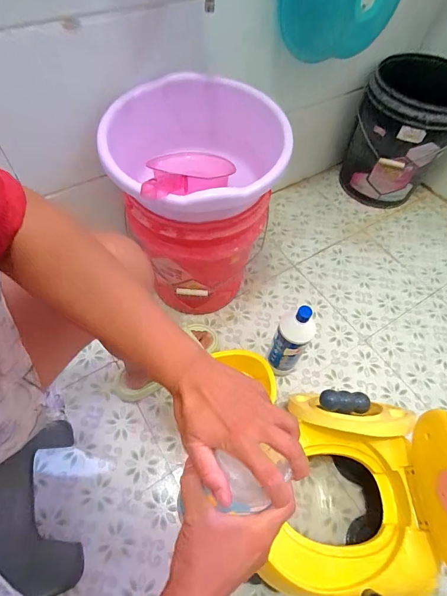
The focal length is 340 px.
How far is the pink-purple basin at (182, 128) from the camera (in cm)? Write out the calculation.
Endpoints: (96, 144), (293, 144)
Actual size ≈ 37.6 cm
Size in pixels = 293 − 96 = 197 px
Depth = focal length × actual size ÷ size in pixels = 340 × 37.6 ÷ 197 = 64.9 cm
